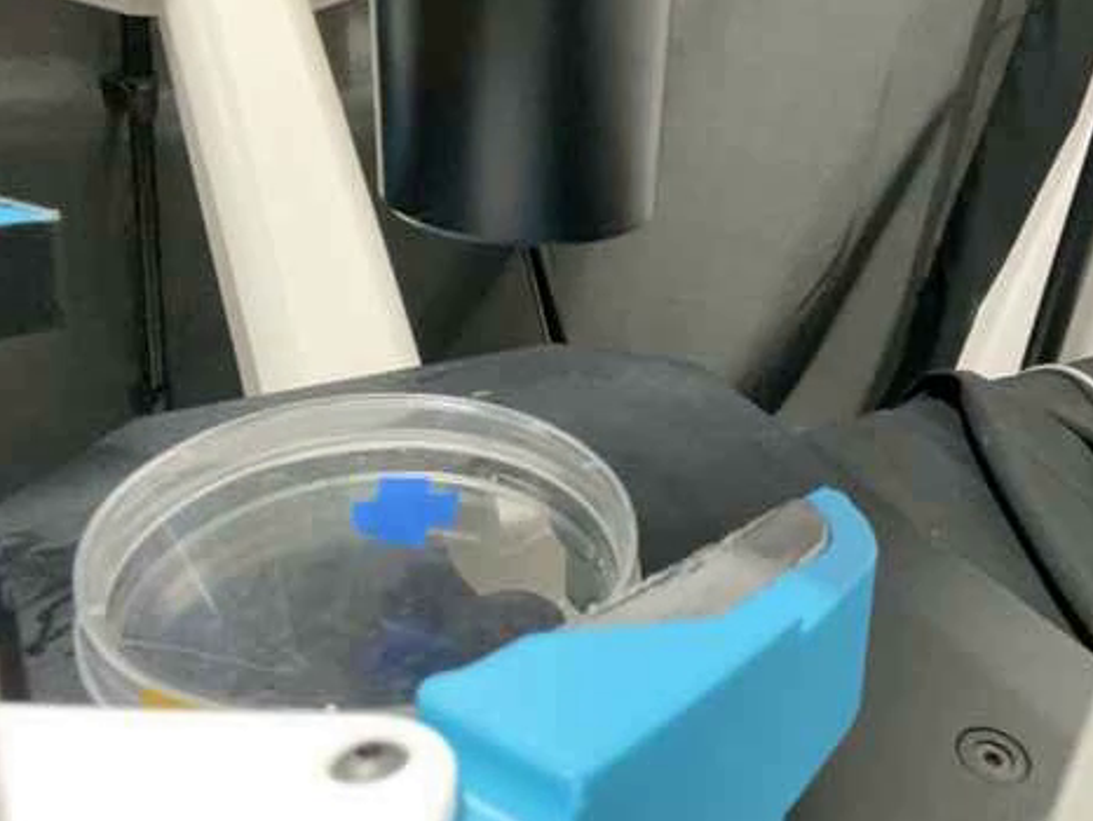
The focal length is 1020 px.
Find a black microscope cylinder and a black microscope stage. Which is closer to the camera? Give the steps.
Black microscope cylinder: at (521, 38), depth ≈ 14.3 cm
Black microscope stage: at (934, 634), depth ≈ 20.3 cm
Depths: 14.3 < 20.3
Answer: black microscope cylinder
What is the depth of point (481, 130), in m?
0.15
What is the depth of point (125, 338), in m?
0.77
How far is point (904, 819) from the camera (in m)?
0.16
